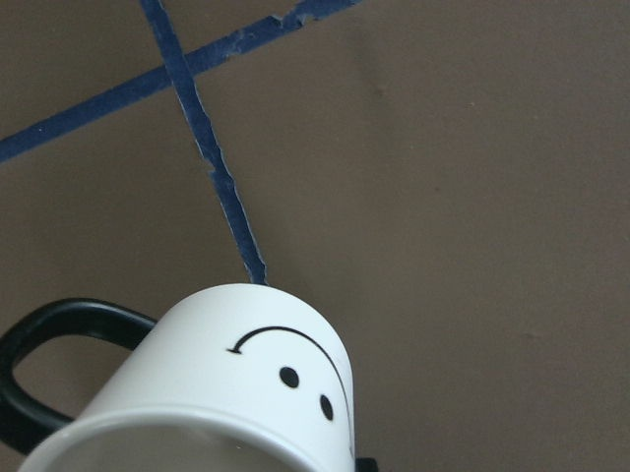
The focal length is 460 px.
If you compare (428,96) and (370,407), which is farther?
(370,407)

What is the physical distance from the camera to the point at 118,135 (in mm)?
215

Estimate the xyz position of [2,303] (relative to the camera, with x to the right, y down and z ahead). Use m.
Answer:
(-0.164, 0.034, 0.239)

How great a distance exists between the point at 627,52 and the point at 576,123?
1.28 inches

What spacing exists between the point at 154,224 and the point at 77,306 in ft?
0.250

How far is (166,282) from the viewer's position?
0.225m

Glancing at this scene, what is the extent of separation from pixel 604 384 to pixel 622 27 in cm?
15.2

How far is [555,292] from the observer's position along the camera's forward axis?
0.659ft

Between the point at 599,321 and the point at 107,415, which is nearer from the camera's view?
the point at 107,415

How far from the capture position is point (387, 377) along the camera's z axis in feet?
0.714

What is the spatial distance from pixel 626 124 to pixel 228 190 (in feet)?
0.561

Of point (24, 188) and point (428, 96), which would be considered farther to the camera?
point (24, 188)

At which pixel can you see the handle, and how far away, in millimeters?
(49, 333), 144 millimeters

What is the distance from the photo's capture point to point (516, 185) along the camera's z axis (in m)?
0.195

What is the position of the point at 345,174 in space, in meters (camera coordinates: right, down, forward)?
(0.013, -0.028, 0.204)

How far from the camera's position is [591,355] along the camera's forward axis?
20.3 cm

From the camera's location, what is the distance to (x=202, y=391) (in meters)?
0.098

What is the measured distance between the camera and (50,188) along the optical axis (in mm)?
224

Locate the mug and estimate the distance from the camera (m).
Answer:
(225, 392), 0.099 m
